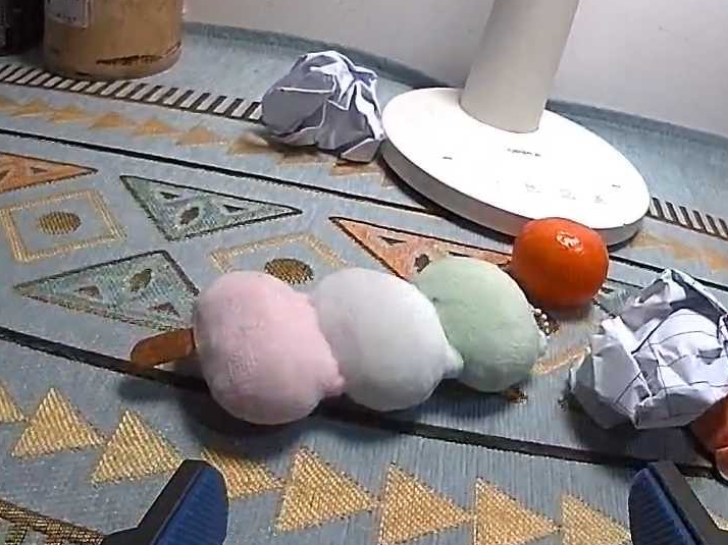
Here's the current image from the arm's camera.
Suppose a radar at the camera lens pinged once. Would the echo off the crumpled paper ball arrive before the echo off the white desk lamp?
[A] yes
[B] no
A
Cropping in from just one edge, from which edge, top or bottom, would the white desk lamp survive longer than the tangerine @ 560,260?
[A] top
[B] bottom
B
To narrow the gap between the white desk lamp and the crumpled paper ball by nudging only the crumpled paper ball, which side of the crumpled paper ball do you touch, left or right, in the camera's view?
[A] left
[B] right
B
If a person has spotted the crumpled paper ball, is looking rightward in the picture the right advice for finding the white desk lamp?
[A] yes
[B] no
B
A time-of-flight sensor at the camera times light round trips. Which gives the longer round trip: the crumpled paper ball or the white desk lamp?
[A] the crumpled paper ball
[B] the white desk lamp
B
Cropping slivers off the image's upper edge, which object is lost sooner, the crumpled paper ball or the white desk lamp?
[A] the crumpled paper ball
[B] the white desk lamp
B
